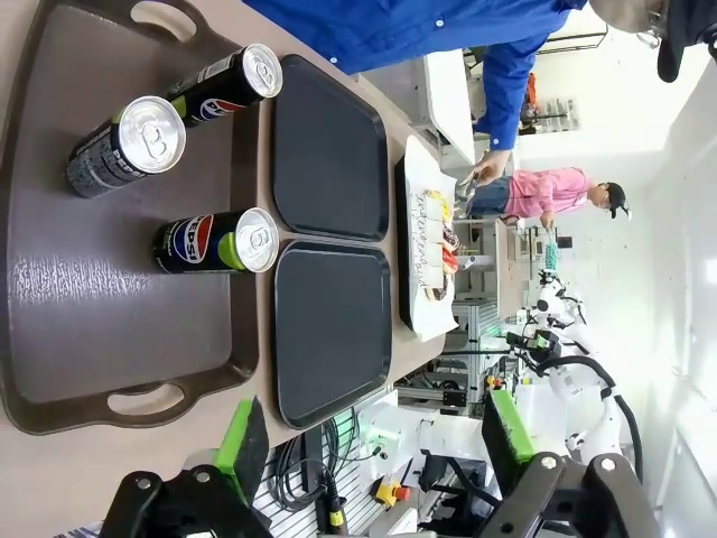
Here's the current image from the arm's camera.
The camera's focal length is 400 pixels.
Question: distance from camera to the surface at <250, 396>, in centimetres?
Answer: 46.5 centimetres.

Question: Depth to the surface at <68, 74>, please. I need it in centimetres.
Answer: 24.2 centimetres.

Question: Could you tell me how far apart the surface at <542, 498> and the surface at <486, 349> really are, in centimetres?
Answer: 291.1 centimetres.

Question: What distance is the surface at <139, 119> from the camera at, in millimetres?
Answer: 209 millimetres.

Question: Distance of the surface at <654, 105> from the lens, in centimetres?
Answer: 333.0 centimetres.

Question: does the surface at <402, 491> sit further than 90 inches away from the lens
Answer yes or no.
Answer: No.

